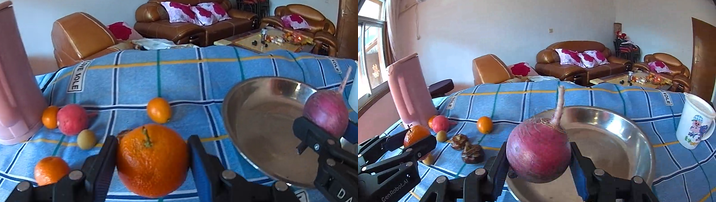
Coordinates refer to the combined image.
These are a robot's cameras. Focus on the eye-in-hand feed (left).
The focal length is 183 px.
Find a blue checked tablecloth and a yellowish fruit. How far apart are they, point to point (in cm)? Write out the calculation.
Blue checked tablecloth: pixel (187, 75), depth ≈ 32.1 cm
Yellowish fruit: pixel (86, 139), depth ≈ 23.3 cm
Difference in the image plane ≈ 18.0 cm
Depth difference = 32.1 - 23.3 = 8.8 cm
Total distance = sqrt(difference in the image plane^2 + depth difference^2) = sqrt(18.0^2 + 8.8^2) = 20.0 cm
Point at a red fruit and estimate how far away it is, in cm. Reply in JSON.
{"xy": [72, 119], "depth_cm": 24.8}
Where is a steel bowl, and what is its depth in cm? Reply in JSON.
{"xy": [256, 128], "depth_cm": 24.0}
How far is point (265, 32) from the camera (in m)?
1.50
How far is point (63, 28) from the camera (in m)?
1.14
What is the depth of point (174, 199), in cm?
17.1
